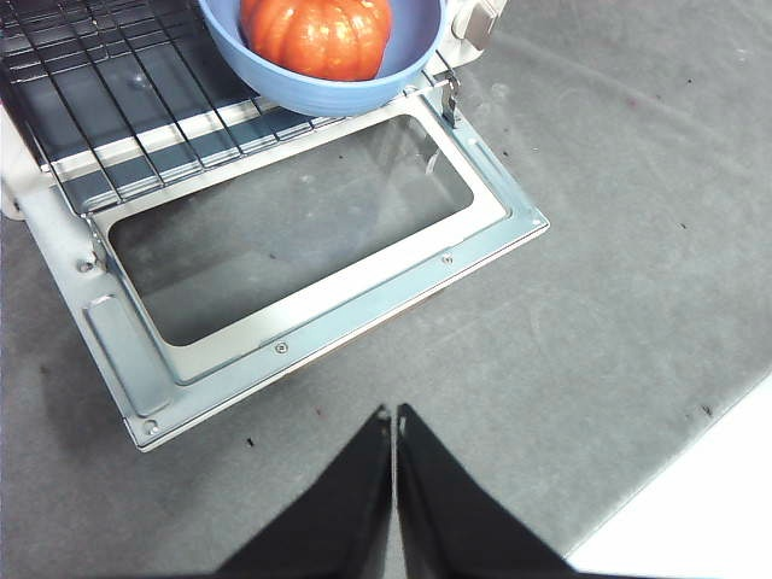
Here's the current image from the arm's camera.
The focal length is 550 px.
The rack near (95, 86) has a depth from the camera of 13.8 inches.
To line the gripper up with the rack near (95, 86), it needs to move 7.5 inches left.
Aiming the end effector at the rack near (95, 86) requires, in the camera image, a move up.
